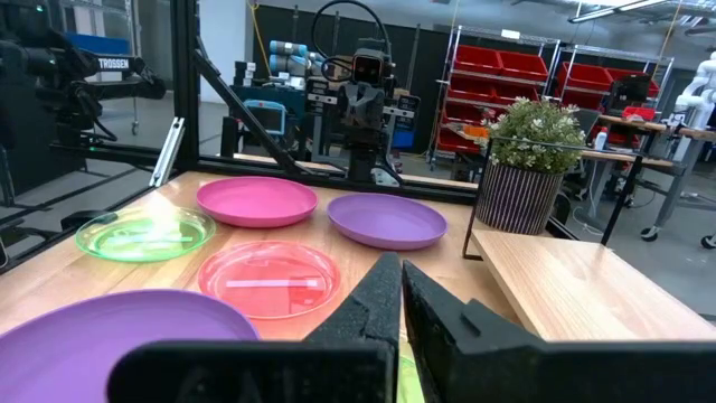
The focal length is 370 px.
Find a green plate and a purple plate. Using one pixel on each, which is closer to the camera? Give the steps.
Green plate: pixel (135, 234), depth ≈ 47.1 cm
Purple plate: pixel (386, 222), depth ≈ 59.9 cm
Comparison: 47.1 < 59.9
Answer: green plate
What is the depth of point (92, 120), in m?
0.725
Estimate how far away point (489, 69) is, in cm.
354.9
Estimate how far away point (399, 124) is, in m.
0.597
